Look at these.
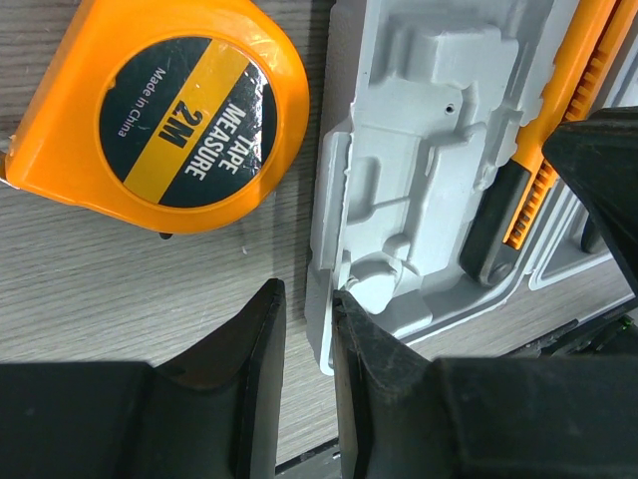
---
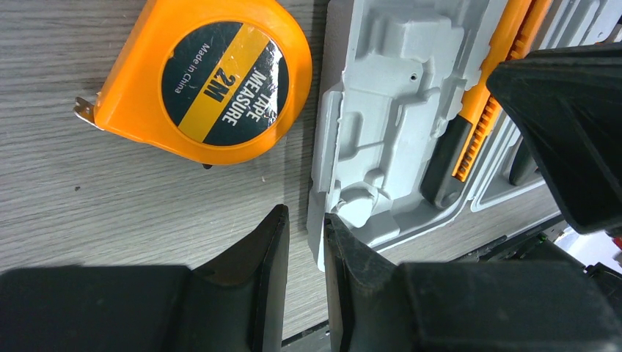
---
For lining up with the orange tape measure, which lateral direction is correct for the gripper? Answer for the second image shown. left
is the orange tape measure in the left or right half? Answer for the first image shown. left
